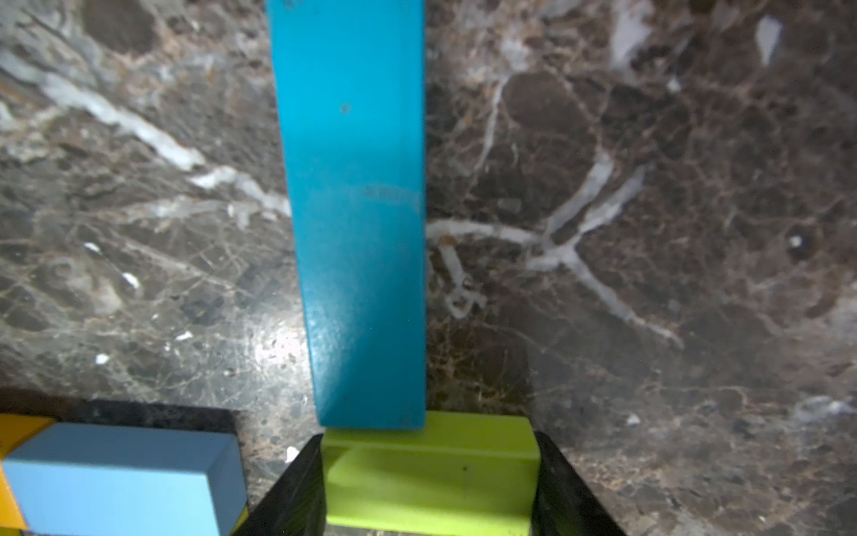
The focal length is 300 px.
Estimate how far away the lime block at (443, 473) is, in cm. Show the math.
Physical size ≈ 5.8 cm
Edge pixels: (323, 473), (538, 473)
Apparent size = 538 − 323 = 215 px
Distance = focal length × physical size / apparent size = 300 × 5.8 / 215 = 8.1 cm
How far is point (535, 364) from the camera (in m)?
0.09
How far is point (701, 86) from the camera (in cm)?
6.9
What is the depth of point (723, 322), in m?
0.09
